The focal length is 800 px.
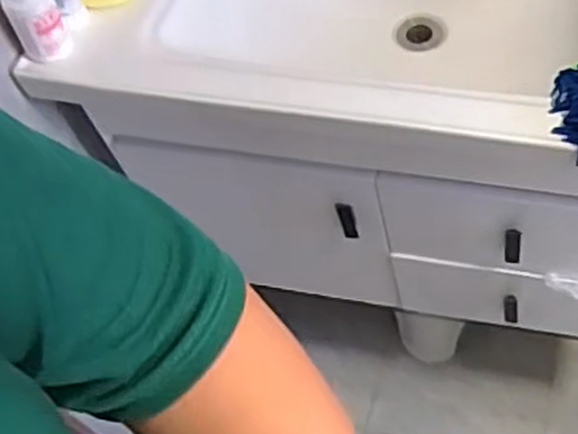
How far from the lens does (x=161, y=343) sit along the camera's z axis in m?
0.356

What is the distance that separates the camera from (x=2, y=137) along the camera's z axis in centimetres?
31.6

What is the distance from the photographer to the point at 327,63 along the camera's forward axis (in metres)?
1.034

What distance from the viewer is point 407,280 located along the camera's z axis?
3.464 feet

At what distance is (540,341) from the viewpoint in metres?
1.401

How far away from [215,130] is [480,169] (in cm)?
29.3

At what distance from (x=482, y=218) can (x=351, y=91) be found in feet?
0.735

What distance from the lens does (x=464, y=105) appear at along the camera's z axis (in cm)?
74.5

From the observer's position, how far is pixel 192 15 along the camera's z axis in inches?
40.92

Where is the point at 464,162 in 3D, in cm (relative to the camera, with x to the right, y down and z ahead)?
(17.7, -5.5, 78.7)

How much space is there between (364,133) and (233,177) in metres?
0.231

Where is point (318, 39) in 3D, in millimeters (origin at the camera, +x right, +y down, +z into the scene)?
(40, -230, 1033)

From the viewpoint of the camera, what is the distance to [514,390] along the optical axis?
135.7 cm

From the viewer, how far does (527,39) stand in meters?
0.974

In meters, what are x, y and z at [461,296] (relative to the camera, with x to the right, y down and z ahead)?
(0.228, 0.105, 1.043)
